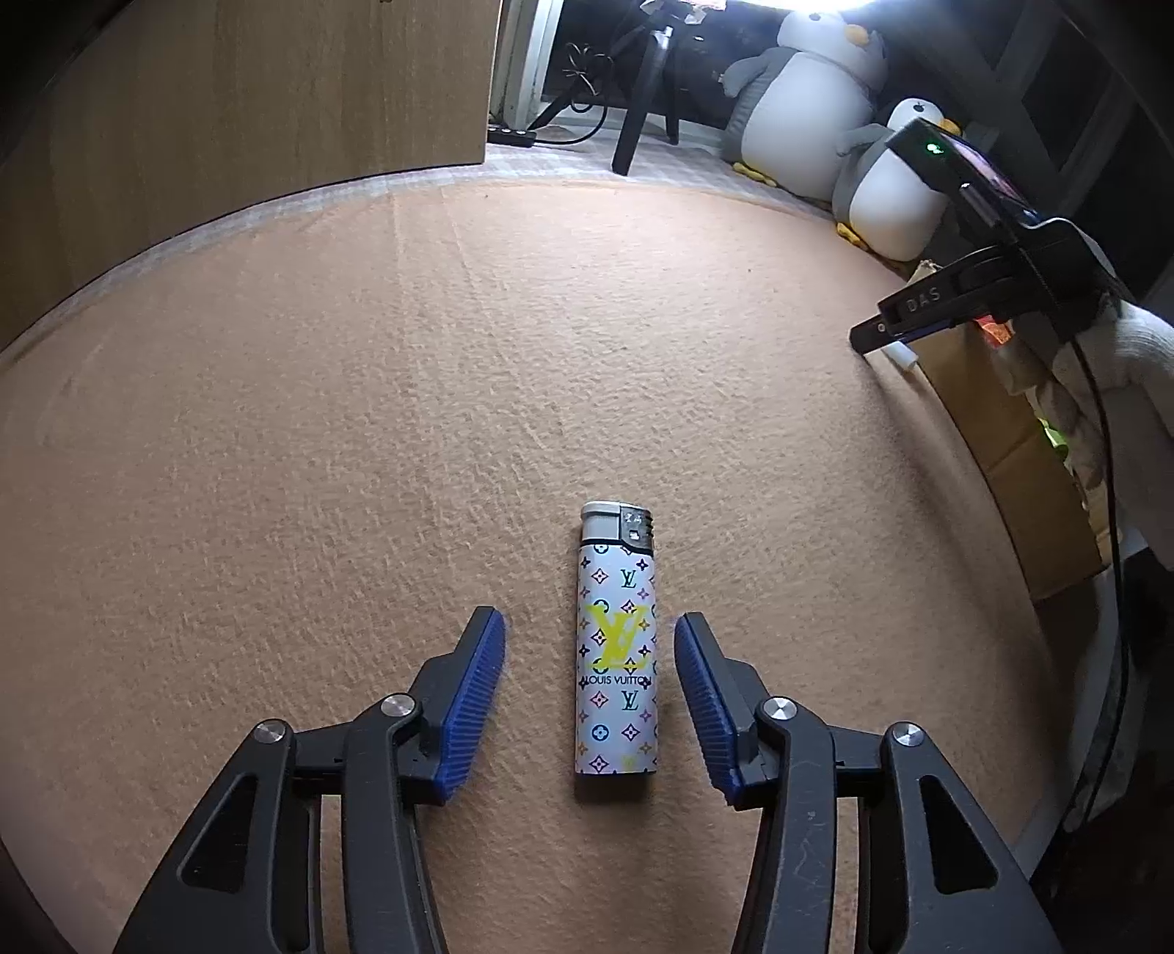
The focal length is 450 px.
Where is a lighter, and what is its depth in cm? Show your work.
Pixel: (618, 650)
Endpoints: (576, 638), (656, 638)
Size in the image = 656 − 576 = 80 px
True size ≈ 2.2 cm
Depth = focal length × true size ÷ size in the image = 450 × 2.2 ÷ 80 = 12.4 cm
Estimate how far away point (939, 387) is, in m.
0.252
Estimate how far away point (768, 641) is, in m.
0.142
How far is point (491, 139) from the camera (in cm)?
30.7
